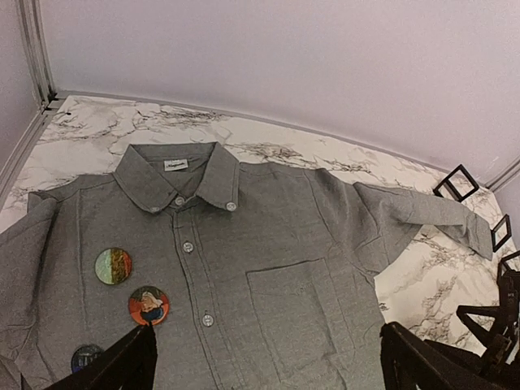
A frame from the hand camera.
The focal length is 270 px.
Is the garment at (266, 253) inside 0.43 m of the manipulator's finger tips?
a) No
b) Yes
b
How far in the gripper's pointing direction does the white label at (171, 164) lie beyond the fingertips?
a) 0.631 m
b) 0.131 m
c) 0.288 m
d) 1.383 m
c
How far sideways must you move the gripper to be aligned with the white label at (171, 164)?
a) left 0.133 m
b) right 0.133 m
a
